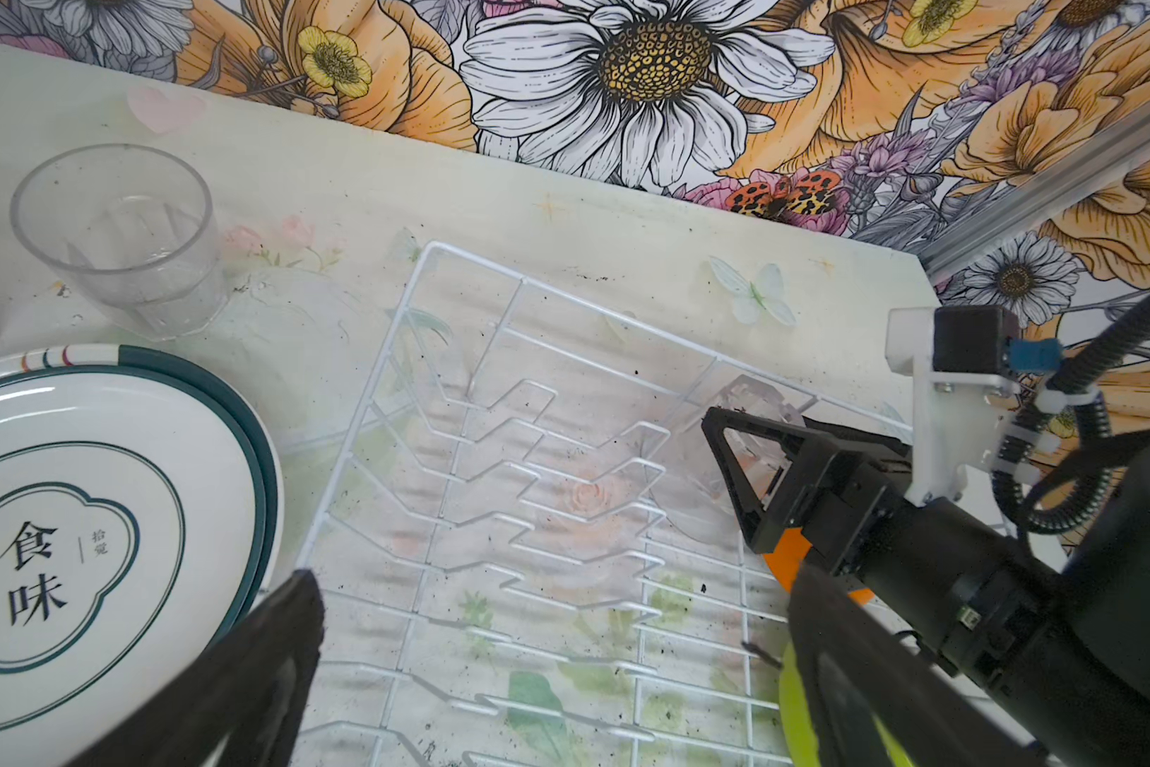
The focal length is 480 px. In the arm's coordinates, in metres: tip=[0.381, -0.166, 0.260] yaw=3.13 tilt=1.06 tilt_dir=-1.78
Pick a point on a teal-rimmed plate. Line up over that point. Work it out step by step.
Teal-rimmed plate: pixel (92, 490)
Going straight down, the gripper lands at: (418, 637)
Error right in the image ≈ -0.177 m
Error up in the image ≈ 0.062 m
Image right, in the arm's axes = (cos(yaw), sin(yaw)) = (cos(3.13), sin(3.13)) = (-1.000, 0.012)
Image up, in the arm's axes = (-sin(yaw), cos(yaw)) = (-0.012, -1.000)
Move = error right * image right + error up * image up = -0.177 * (-1.000, 0.012) + 0.062 * (-0.012, -1.000) = (0.176, -0.064) m
Target = tip + move = (0.381, -0.166) + (0.176, -0.064) = (0.557, -0.230) m
Length of the move = sqrt(0.176^2 + (-0.064)^2) = 0.187 m
Lined up to begin with (within 0.02 m)? 0.187 >= 0.02, so no
